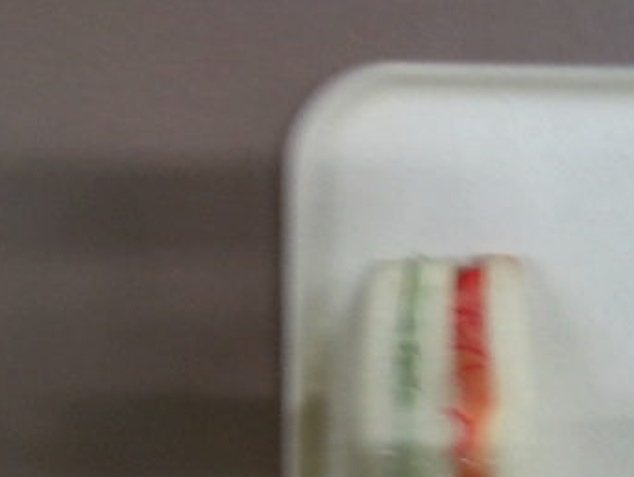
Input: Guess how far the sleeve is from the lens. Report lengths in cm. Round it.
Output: not found
Input: What's the length of the vector from pixel 278,158 to pixel 224,87 in cm? Round it.
Output: 3
Input: What depth does the camera see pixel 387,191 at in cm? Round it.
Output: 24
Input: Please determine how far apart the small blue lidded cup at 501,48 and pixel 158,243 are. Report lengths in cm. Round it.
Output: not in frame
